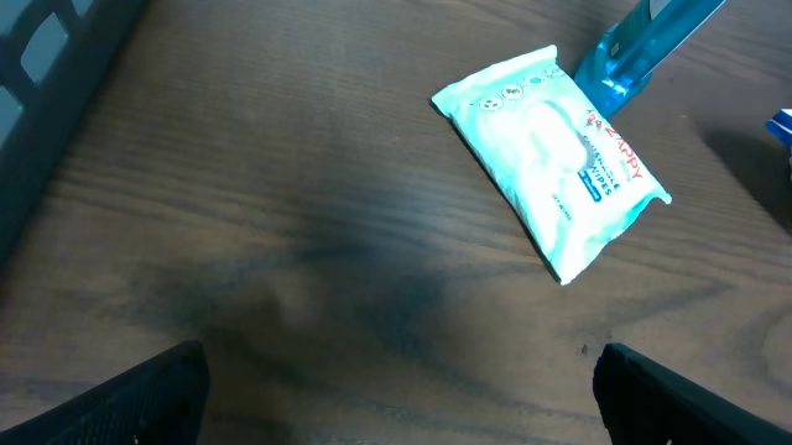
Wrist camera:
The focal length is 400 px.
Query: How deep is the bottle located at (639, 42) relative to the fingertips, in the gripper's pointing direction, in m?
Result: 0.179 meters.
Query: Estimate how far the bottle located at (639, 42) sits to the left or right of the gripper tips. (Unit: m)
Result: 0.137 meters right.
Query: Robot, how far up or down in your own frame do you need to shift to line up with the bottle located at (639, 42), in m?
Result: 0.065 meters up.
